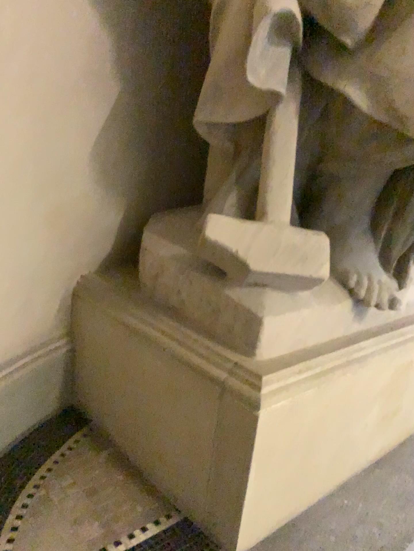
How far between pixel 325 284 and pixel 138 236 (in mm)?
943

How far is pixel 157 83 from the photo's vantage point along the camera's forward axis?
1.91 metres

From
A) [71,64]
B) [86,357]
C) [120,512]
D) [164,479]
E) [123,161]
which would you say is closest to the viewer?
[120,512]

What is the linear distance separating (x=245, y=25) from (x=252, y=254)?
0.68m

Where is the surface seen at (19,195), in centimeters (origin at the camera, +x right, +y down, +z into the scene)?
(-59, -24, 145)

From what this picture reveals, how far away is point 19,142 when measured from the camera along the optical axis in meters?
1.40

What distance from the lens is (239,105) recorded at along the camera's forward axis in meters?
1.47

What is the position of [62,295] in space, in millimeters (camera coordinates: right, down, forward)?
(-547, 79, 1745)

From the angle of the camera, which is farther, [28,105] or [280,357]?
[28,105]

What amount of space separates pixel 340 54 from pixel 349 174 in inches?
13.8

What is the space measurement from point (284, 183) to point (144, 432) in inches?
35.2

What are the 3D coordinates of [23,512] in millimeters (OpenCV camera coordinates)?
(-516, 669, 1300)

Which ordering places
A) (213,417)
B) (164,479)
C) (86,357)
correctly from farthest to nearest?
(86,357) > (164,479) > (213,417)

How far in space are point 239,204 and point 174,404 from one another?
2.31 ft

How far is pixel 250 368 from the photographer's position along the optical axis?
120 centimetres

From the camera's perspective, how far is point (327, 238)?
1541 millimetres

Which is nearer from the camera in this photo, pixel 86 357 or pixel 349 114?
pixel 349 114

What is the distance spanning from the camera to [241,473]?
1.18 meters

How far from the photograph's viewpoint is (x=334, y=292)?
4.69ft

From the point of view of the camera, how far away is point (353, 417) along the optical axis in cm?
152

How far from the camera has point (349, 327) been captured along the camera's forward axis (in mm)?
1503

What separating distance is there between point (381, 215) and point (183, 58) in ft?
3.64

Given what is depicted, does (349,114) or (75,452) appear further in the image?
(75,452)
